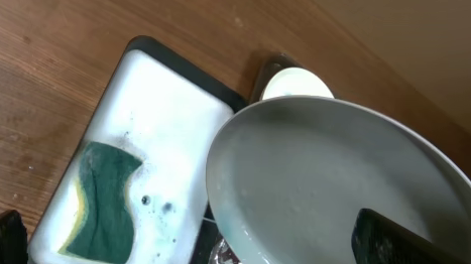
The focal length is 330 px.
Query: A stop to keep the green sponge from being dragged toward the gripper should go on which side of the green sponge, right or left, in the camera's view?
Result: right
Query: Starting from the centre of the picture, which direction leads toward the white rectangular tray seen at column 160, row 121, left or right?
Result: left
